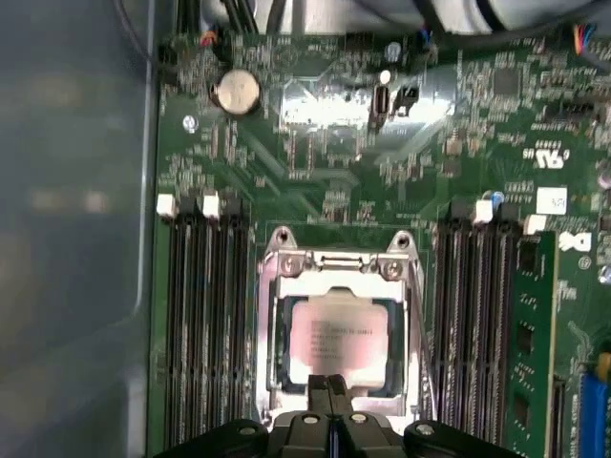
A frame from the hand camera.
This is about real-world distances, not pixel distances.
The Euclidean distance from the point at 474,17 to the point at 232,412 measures 224 mm.
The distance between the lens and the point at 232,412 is 178 mm.
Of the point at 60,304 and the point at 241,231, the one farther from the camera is the point at 241,231.
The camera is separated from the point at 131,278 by 169 mm.
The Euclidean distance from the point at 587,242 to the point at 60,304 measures 215 mm.
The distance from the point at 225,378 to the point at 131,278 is 64 mm.
